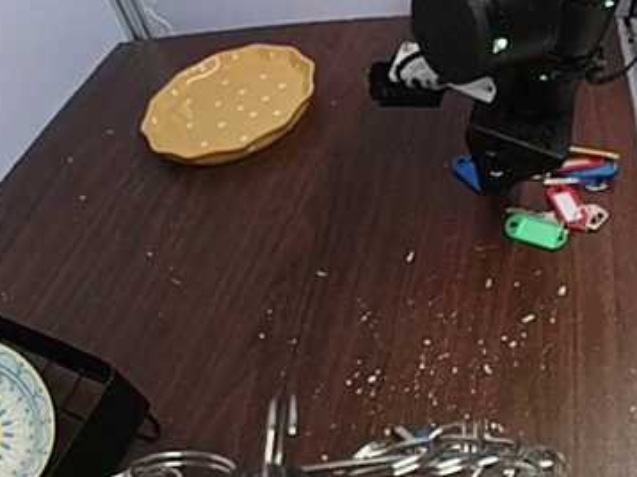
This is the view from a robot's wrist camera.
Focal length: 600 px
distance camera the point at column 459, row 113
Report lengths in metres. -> 0.544m
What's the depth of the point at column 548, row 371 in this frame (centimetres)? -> 35.9cm
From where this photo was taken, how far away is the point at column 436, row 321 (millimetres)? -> 406mm
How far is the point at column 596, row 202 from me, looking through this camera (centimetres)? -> 43.5cm
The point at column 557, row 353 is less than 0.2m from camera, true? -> no
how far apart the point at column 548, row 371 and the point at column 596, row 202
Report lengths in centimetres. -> 15.2cm
